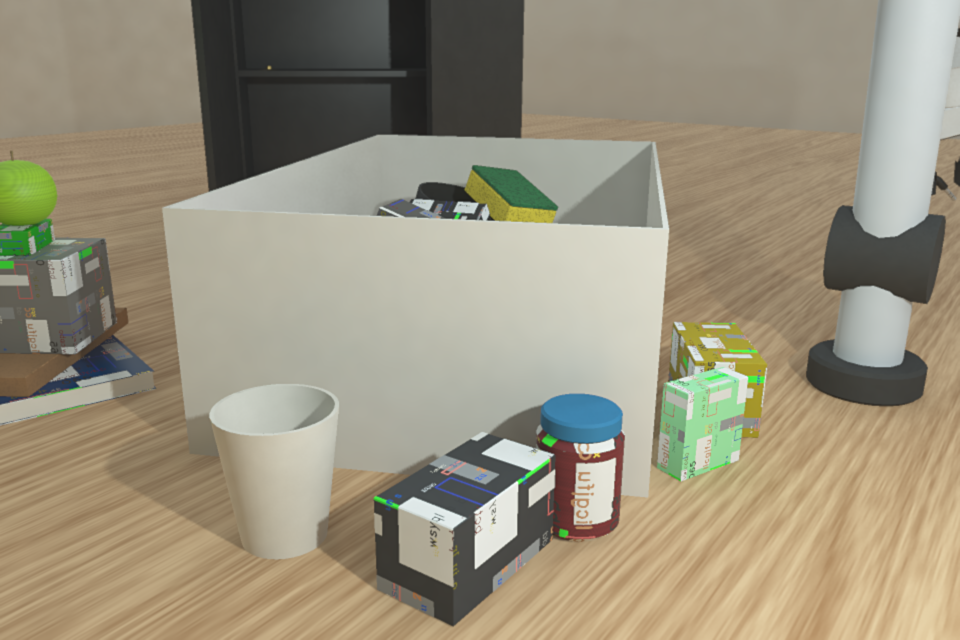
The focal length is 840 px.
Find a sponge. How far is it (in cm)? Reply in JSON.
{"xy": [509, 195], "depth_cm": 100.6}
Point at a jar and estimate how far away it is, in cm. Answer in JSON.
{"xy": [584, 463], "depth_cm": 59.1}
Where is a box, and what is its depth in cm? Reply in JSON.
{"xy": [701, 422], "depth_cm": 69.7}
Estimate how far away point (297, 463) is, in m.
0.57
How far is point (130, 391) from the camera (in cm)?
87.0
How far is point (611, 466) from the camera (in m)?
0.60
